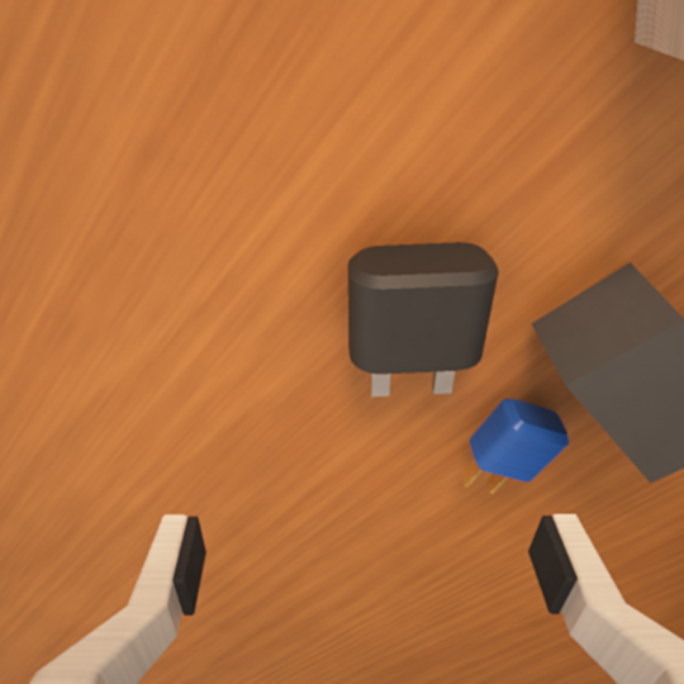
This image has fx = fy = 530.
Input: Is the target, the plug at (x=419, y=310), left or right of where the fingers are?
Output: right
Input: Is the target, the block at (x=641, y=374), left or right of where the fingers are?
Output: right
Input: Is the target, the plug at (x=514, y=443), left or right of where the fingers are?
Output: right
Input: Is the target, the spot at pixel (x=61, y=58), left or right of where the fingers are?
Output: left
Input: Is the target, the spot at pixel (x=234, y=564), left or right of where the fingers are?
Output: left
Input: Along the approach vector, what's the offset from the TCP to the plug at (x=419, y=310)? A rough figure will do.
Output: ~0.06 m
